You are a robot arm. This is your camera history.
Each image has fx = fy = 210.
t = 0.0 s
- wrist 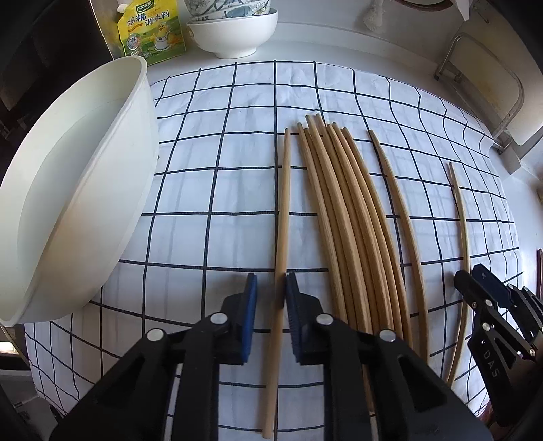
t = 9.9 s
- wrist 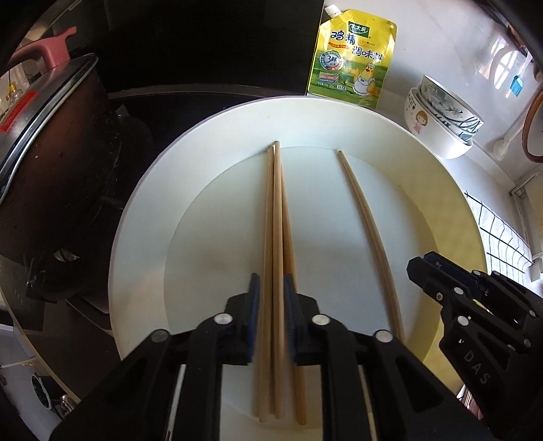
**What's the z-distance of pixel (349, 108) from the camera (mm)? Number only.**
156

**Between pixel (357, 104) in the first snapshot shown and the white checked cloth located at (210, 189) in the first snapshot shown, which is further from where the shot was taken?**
pixel (357, 104) in the first snapshot shown

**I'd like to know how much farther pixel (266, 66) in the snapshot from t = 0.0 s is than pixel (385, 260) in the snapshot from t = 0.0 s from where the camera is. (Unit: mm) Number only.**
63

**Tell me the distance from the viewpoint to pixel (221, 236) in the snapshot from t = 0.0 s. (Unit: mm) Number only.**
136

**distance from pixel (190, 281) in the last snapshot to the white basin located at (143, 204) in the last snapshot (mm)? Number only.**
66

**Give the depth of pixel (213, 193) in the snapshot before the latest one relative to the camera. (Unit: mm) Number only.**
147

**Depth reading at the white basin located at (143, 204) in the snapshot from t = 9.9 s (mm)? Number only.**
113

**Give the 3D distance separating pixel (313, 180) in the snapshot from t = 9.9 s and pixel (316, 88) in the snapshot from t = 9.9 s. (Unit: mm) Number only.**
213

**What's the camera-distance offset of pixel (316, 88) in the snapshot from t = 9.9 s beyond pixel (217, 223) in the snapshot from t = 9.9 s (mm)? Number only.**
119

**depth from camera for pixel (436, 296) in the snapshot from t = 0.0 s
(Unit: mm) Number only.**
120

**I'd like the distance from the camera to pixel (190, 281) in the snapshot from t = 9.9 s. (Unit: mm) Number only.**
143

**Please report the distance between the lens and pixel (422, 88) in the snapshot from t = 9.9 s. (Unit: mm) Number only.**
191

